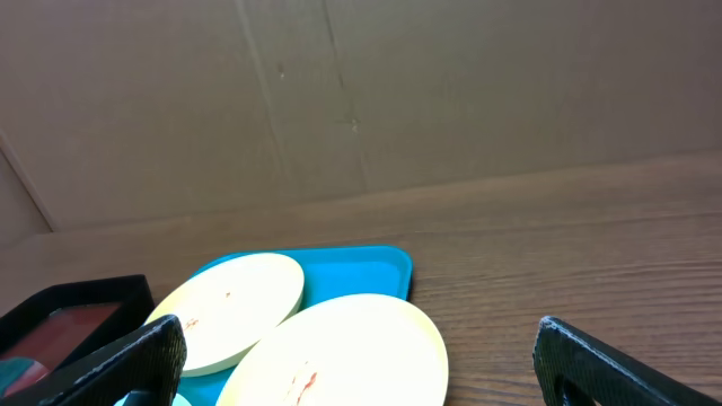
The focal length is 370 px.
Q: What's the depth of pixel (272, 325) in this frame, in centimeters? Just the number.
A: 38.3
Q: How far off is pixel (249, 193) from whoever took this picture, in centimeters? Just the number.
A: 71.8
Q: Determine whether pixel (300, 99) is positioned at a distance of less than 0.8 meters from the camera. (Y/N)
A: Y.
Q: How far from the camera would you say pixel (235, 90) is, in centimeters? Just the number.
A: 63.6
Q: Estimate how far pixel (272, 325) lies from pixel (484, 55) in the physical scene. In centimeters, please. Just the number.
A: 46.1
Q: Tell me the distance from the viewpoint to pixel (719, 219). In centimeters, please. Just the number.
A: 37.8
